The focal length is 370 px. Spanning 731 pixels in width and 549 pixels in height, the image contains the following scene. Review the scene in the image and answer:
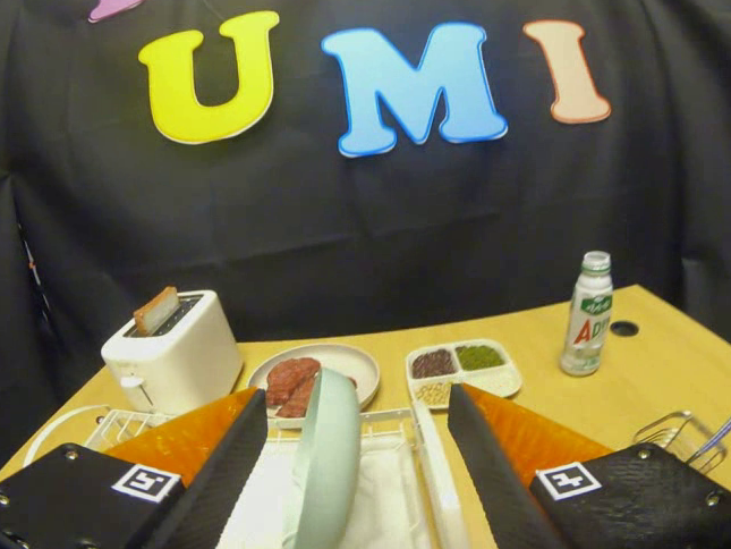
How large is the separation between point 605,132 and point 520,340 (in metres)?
0.606

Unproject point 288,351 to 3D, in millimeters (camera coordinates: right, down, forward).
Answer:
(-124, 143, 581)

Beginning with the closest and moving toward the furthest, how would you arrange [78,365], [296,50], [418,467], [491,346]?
[418,467] → [491,346] → [296,50] → [78,365]

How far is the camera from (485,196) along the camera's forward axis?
0.715 m

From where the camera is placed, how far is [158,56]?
55.8 centimetres

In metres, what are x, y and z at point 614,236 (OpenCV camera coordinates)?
(0.606, -0.093, 0.753)

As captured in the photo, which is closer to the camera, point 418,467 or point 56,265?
point 418,467

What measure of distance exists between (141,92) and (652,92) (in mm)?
1227

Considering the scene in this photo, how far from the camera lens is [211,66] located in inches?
23.26

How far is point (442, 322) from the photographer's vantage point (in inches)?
31.03

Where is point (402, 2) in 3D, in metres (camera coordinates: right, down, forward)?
(0.081, -0.654, 0.579)

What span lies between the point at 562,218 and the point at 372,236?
1.412 feet

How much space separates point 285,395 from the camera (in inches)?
18.71

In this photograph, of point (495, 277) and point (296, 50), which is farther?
point (495, 277)

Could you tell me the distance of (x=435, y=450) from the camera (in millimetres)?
238

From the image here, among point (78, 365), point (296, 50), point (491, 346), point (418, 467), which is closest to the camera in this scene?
point (418, 467)

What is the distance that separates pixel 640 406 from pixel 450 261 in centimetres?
49.5

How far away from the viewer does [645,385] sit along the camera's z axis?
0.376 metres

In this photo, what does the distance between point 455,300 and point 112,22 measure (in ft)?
3.623

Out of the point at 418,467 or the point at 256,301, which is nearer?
the point at 418,467

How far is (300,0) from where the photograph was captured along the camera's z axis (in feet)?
1.845

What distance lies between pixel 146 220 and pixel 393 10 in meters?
0.722

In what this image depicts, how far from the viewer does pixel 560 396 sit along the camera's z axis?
1.357 feet
